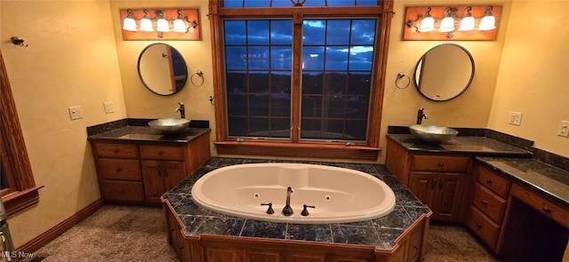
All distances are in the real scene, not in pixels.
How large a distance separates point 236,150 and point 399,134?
1916 mm

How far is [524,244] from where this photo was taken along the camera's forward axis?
1.84m

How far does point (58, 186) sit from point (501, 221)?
3.81 meters

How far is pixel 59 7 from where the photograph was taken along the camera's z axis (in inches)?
81.7

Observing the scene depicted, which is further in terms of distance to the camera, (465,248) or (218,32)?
(218,32)

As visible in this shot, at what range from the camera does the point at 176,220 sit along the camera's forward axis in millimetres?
1721

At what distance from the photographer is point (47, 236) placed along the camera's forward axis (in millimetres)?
2041

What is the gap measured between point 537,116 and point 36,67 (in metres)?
4.28

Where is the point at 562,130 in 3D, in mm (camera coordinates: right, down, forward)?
(2179, -7, 1832)

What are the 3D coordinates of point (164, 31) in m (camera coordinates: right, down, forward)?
(-1.33, -1.11, 2.60)

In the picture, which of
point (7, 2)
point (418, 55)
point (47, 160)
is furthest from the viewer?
point (418, 55)

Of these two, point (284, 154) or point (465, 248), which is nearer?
point (465, 248)

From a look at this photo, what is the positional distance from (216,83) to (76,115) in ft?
4.52

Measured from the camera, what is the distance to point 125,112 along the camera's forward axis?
115 inches

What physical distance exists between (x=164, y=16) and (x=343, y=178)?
8.69 feet

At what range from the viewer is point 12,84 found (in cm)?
178

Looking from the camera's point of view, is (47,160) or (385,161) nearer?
(47,160)

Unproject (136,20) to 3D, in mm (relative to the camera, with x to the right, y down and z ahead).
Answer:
(-1665, -1240, 2627)

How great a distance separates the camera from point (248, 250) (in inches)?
59.2

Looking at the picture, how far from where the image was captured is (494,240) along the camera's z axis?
74.5 inches

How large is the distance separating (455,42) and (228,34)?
2.44 meters

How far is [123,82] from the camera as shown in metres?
2.85

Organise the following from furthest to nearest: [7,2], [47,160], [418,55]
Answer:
[418,55], [47,160], [7,2]
